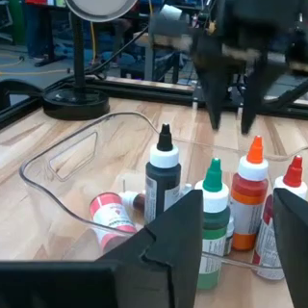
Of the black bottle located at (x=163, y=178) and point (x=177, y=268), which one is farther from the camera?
the black bottle located at (x=163, y=178)

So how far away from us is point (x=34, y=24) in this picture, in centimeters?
433.5 cm

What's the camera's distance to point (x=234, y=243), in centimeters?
31.9 cm

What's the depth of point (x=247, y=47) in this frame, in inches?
10.9 in

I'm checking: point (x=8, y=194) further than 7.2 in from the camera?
yes

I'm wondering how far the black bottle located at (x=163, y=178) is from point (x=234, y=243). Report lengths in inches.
4.1 in

